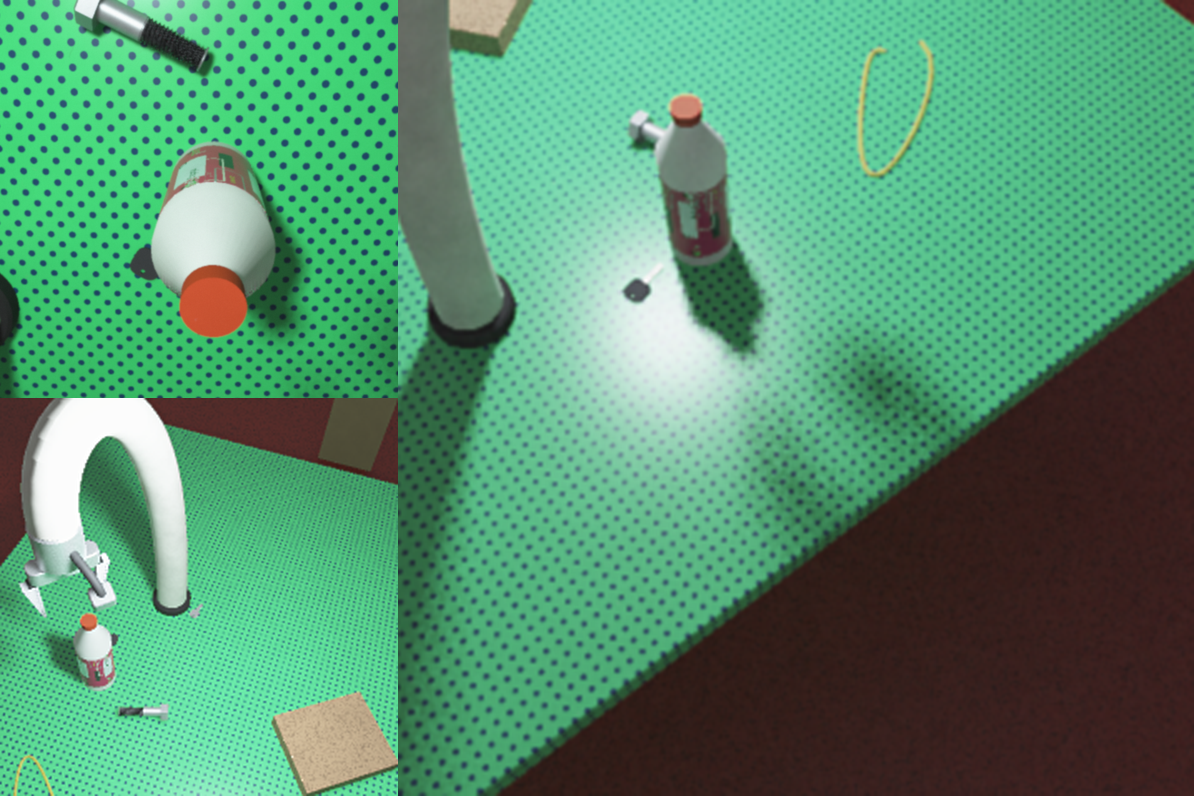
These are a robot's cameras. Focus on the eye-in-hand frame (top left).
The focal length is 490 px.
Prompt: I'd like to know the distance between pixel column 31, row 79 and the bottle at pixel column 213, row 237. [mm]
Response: Estimated: 232 mm.

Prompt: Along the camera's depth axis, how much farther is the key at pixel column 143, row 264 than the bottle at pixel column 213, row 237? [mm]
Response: The key at pixel column 143, row 264 sits 189 mm further back.

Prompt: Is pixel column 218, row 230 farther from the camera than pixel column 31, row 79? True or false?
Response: false

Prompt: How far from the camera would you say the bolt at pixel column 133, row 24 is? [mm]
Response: 350 mm from the camera.

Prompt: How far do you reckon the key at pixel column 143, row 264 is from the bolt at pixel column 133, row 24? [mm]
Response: Just about 199 mm.

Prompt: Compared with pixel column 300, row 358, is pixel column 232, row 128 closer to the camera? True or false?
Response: true

